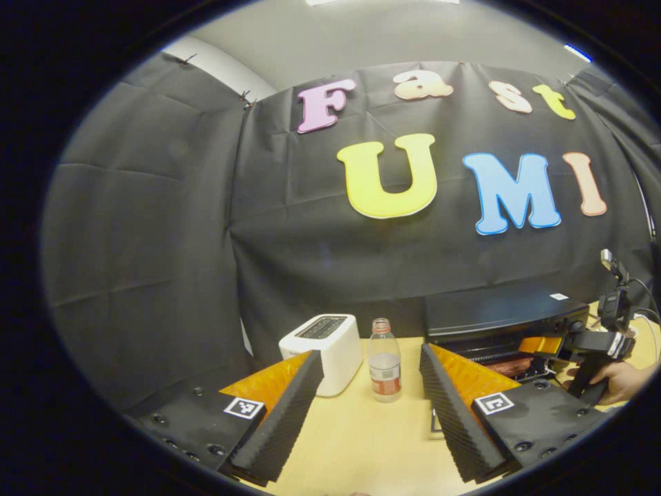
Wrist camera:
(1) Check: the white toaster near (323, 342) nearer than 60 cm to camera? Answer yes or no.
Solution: Yes.
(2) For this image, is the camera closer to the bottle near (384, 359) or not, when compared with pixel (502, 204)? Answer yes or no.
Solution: Yes.
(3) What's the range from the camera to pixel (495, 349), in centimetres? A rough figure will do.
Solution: Estimated at 26 cm.
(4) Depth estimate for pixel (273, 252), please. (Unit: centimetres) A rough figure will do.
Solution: Somewhere near 77 cm.
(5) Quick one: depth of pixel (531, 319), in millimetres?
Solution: The camera is 226 mm from pixel (531, 319).
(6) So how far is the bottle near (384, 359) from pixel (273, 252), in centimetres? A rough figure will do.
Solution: That's roughly 57 cm.
